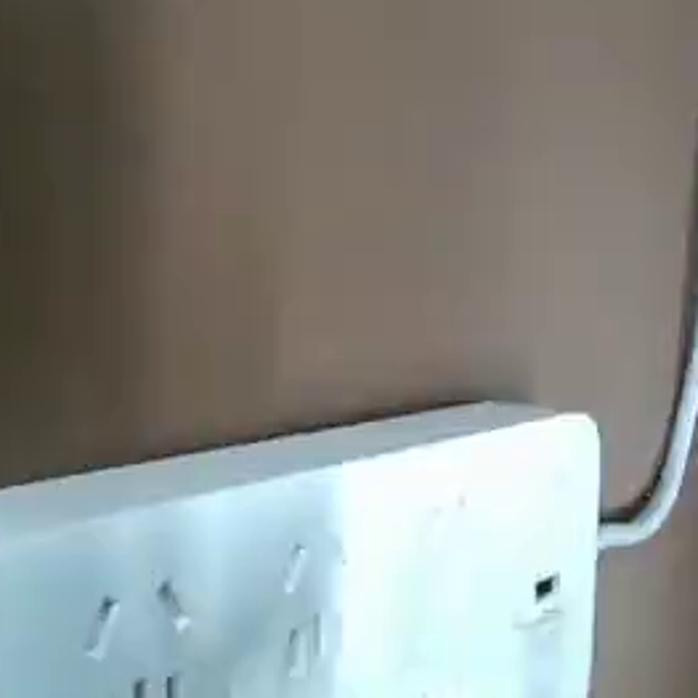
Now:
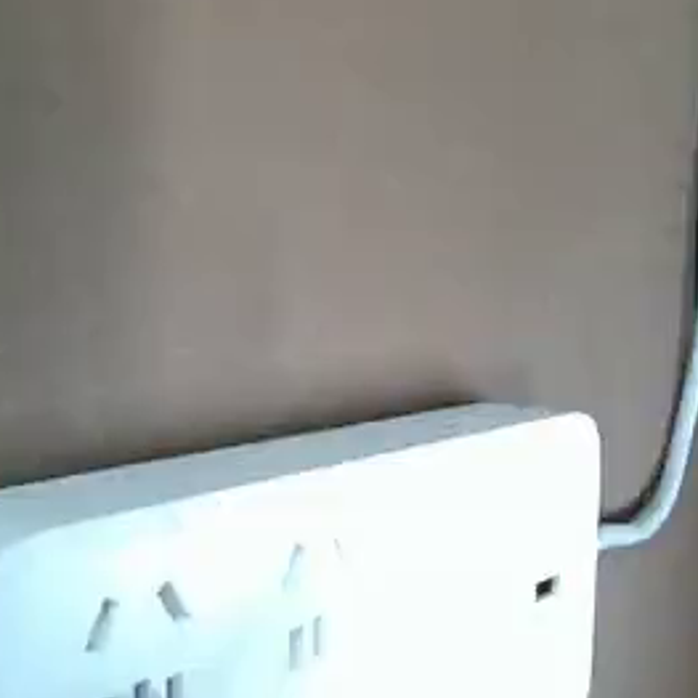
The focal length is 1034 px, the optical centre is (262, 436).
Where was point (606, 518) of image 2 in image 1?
[606, 518]
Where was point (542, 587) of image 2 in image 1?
[542, 587]
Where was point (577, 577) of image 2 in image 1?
[576, 576]
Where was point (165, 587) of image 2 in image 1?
[164, 587]
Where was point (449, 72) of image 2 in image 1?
[448, 74]
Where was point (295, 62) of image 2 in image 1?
[294, 64]
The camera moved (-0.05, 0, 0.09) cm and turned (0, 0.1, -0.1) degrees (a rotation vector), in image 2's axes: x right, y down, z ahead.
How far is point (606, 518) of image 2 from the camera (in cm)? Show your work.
Same point in image 1: (606, 518)
Lens distortion: small
With the camera's turn undone = (606, 518) rotated by (0, -0.1, 0.1) degrees = (604, 519)
Parallax in x = 604 - 606 = -2 px, too small to triangulate
Depth by eye ~ 33.7 cm
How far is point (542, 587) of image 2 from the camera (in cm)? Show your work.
Same point in image 1: (542, 587)
Lens distortion: small
With the camera's turn undone = (542, 587) rotated by (0, -0.1, 0.1) degrees = (540, 587)
Parallax in x = 540 - 542 = -2 px, too small to triangulate
Depth by eye ~ 24.5 cm
